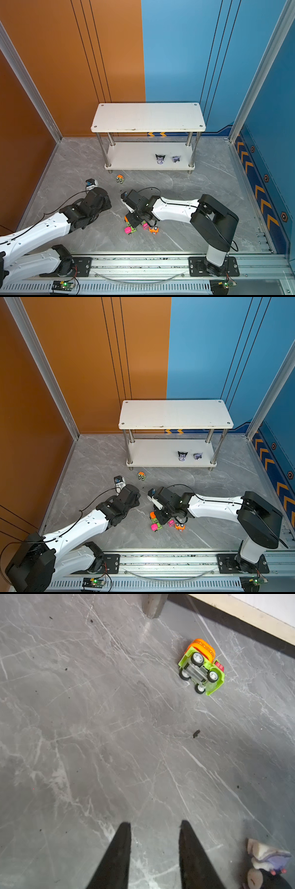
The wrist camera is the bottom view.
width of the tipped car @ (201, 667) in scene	0.048 metres
